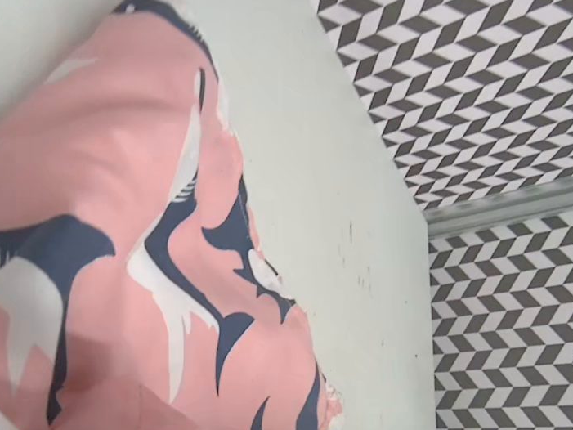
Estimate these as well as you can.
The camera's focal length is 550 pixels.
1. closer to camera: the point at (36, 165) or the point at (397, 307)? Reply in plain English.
In the comparison between the point at (36, 165) and the point at (397, 307), the closer to the camera is the point at (36, 165).
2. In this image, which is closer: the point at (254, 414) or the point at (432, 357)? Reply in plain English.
The nearer to the camera, of the point at (254, 414) and the point at (432, 357), is the point at (254, 414).
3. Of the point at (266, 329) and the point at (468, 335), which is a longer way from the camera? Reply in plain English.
Measured from the camera, the farther of the point at (266, 329) and the point at (468, 335) is the point at (468, 335).
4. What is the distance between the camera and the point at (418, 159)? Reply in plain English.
Along the camera's viewing axis, the point at (418, 159) is 0.793 meters out.
